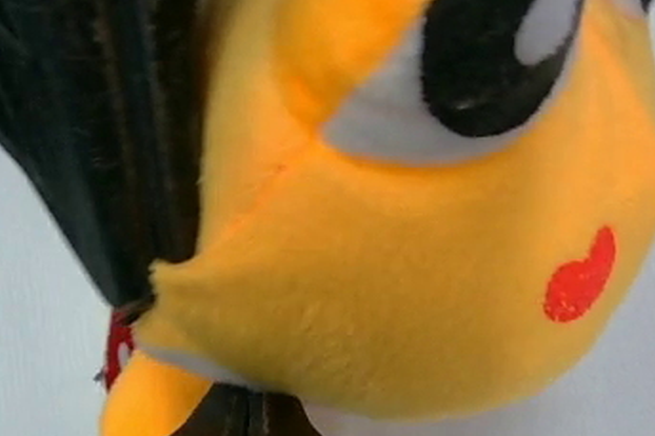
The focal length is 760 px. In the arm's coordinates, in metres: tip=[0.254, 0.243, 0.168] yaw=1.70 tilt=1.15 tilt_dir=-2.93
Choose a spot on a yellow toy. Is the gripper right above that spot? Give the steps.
Yellow toy: at (436, 170)
Going straight down, the gripper lands at: (255, 376)
Gap right in the image ≈ 0.036 m
Gap up in the image ≈ 0.015 m
Image right, in the arm's axes = (cos(yaw), sin(yaw)) = (cos(1.70), sin(1.70)) = (-0.129, 0.992)
Image up, in the arm's axes = (-sin(yaw), cos(yaw)) = (-0.992, -0.129)
Move = gap right × image right + gap up × image up = 0.036 × (-0.129, 0.992) + 0.015 × (-0.992, -0.129) = (-0.020, 0.034) m
New position = tip + move = (0.254, 0.243) + (-0.020, 0.034) = (0.234, 0.277) m
Length of the move = √((-0.020)² + 0.034²) = 0.039 m
Lined up (within 0.02 m)? 0.039 ≥ 0.02, so no
